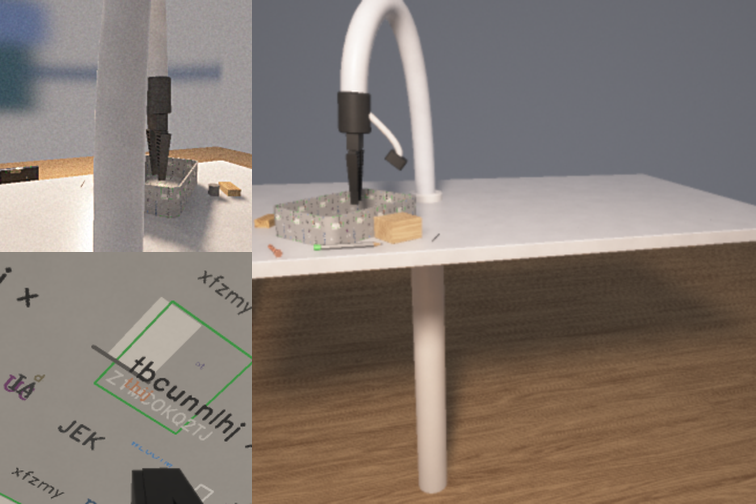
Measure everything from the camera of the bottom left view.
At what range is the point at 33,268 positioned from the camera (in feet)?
0.458

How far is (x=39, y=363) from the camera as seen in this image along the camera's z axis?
15.1cm

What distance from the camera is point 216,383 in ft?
0.512

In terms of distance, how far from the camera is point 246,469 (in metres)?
0.169

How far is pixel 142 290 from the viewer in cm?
14.3
